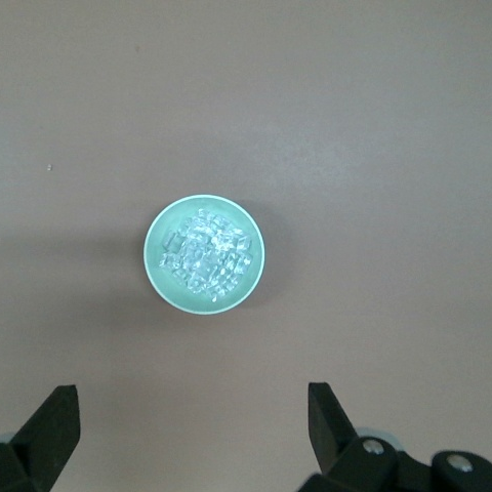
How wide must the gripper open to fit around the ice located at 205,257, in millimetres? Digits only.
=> 98
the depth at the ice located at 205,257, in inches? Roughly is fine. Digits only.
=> 19
